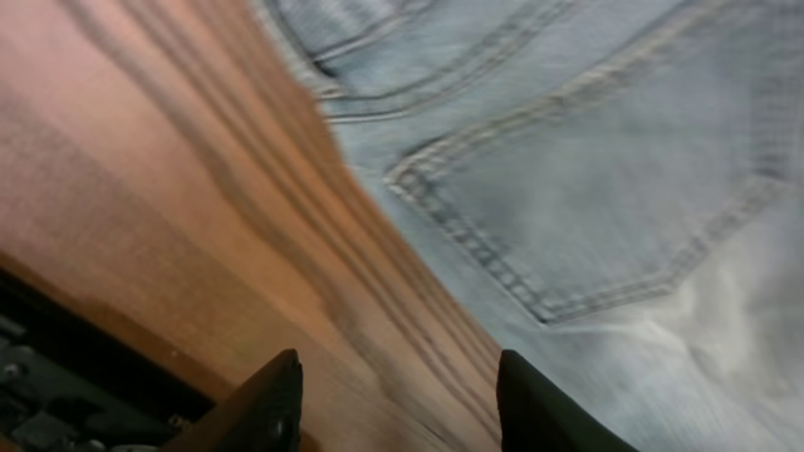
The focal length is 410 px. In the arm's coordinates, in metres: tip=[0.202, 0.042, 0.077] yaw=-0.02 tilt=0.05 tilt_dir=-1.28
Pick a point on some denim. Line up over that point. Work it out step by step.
Denim: pixel (568, 132)
Going straight down, the gripper lands at: (398, 202)
Offset right in the picture ≈ 0.067 m
Offset up in the picture ≈ 0.030 m
Picture right, in the arm's axes = (cos(yaw), sin(yaw)) = (cos(-0.02), sin(-0.02)) = (1.000, -0.020)
Picture up, in the arm's axes = (-sin(yaw), cos(yaw)) = (0.020, 1.000)
Move = offset right × picture right + offset up × picture up = 0.067 × (1.000, -0.020) + 0.030 × (0.020, 1.000) = (0.068, 0.029) m
New position = tip + move = (0.202, 0.042) + (0.068, 0.029) = (0.270, 0.071) m
Distance to move = √(0.068² + 0.029²) = 0.074 m
Lined up to begin with (within 0.02 m)? 0.074 ≥ 0.02, so no
